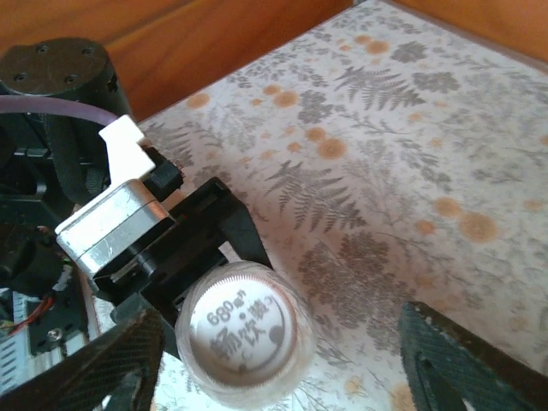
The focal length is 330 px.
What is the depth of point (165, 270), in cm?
19.5
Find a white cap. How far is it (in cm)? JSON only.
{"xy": [253, 342], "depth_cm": 14.2}
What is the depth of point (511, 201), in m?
0.382
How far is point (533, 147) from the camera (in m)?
0.415
